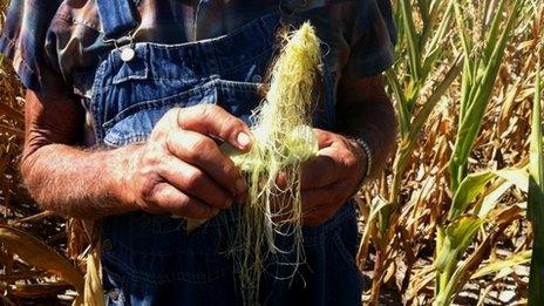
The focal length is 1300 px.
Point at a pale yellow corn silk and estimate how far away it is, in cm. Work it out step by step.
Pixel: (277, 158)
Opposite edges: (251, 304), (303, 25)
Apparent size = √((303 - 251)² + (304 - 25)²) = 284 px
Actual size ≈ 22.3 cm
Depth = focal length · actual size / apparent size = 1300 · 22.3 / 284 = 102.1 cm
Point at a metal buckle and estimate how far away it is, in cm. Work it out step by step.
Pixel: (124, 46)
Opposite edges: (117, 39), (133, 58)
Apparent size = √((133 - 117)² + (58 - 39)²) = 25 px
Actual size ≈ 2.0 cm
Depth = focal length · actual size / apparent size = 1300 · 2.0 / 25 = 104.0 cm
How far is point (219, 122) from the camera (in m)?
0.98
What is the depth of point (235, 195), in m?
0.99
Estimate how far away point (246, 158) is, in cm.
100.0
